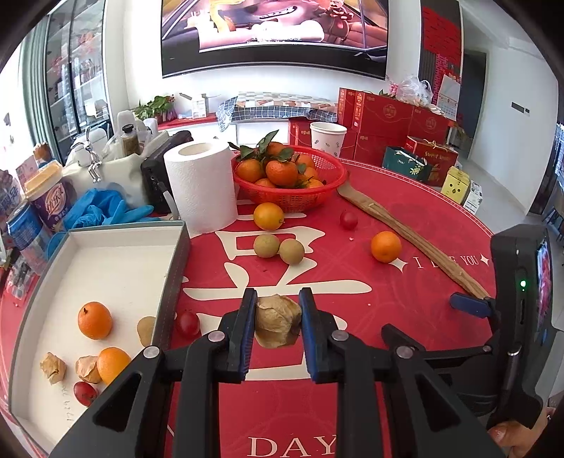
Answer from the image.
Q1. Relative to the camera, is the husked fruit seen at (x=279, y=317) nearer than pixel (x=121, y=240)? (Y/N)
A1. Y

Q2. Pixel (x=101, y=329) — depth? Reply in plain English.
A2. That's 136 millimeters.

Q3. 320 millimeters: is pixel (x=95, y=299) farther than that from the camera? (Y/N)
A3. N

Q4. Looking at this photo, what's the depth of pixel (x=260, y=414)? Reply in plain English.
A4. Approximately 119 millimeters.

